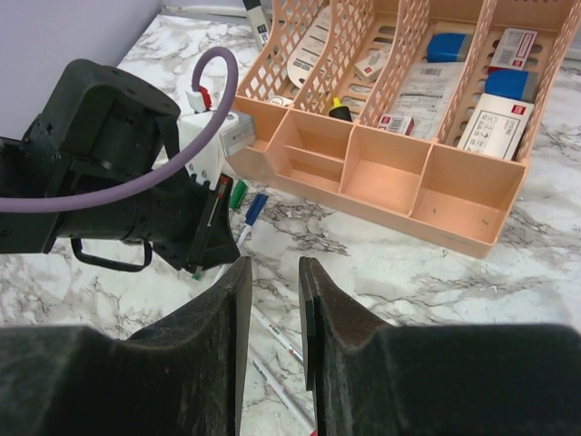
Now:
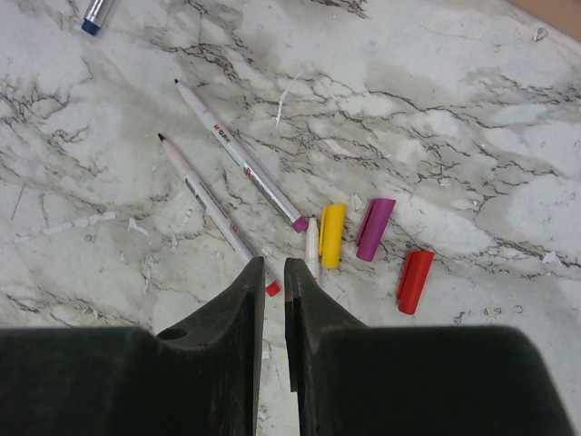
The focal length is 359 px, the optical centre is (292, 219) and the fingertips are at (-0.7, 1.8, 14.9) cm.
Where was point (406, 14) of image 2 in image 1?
[370, 251]
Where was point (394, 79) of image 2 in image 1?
[371, 286]
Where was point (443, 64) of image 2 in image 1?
[396, 274]
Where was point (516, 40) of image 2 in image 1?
[432, 257]
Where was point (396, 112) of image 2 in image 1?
[375, 304]
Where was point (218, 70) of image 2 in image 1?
[269, 292]
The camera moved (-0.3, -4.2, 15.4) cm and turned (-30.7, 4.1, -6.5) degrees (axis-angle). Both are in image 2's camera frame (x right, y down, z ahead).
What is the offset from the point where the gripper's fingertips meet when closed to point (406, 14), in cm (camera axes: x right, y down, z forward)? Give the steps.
Same point in image 1: (370, 251)
Lens distortion: small
Corrected for the turn = (370, 251) rotated by (30.7, -4.1, 6.5) degrees = (356, 57)
Parallax in x = 356 - 406 = -50 px
Pixels from centre = 356 - 292 = 64 px
Depth = (focal length * move right - pixels from centre * move ahead) / parallax = (359 * (-0.3) - 64 * 15.4) / (-50) = (-107.7 - 985.6) / (-50) = -1093.3 / (-50) = 21.9 cm
Right of the camera ~ 7.0 cm
Down from the camera ~ -12.7 cm
Offset = (right, down, depth) - fingertips = (7.0, -12.7, 21.9) - (-0.7, 1.8, 14.9) = (7.7, -14.5, 7.0) cm
Would closing now pinch that exact spot? no
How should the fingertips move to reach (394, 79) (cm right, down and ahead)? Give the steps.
Same point in image 1: (371, 286)
Lens distortion: small
Corrected for the turn = (371, 286) rotated by (30.7, -4.1, 6.5) degrees = (350, 96)
Parallax in x = 350 - 394 = -44 px
Pixels from centre = 350 - 292 = 58 px
Depth = (focal length * move right - pixels from centre * move ahead) / parallax = (359 * (-0.3) - 58 * 15.4) / (-44) = (-107.7 - 893.2) / (-44) = -1000.9 / (-44) = 22.7 cm
Right of the camera = (x - centre x) * depth / focal length = (394 - 292) * 22.7 / 359 = 6.4 cm
Down from the camera = (y - centre y) * depth / focal length = (79 - 219) * 22.7 / 359 = -8.9 cm
Offset = (right, down, depth) - fingertips = (6.4, -8.9, 22.7) - (-0.7, 1.8, 14.9) = (7.1, -10.7, 7.8) cm
Would closing now pinch that exact spot? no
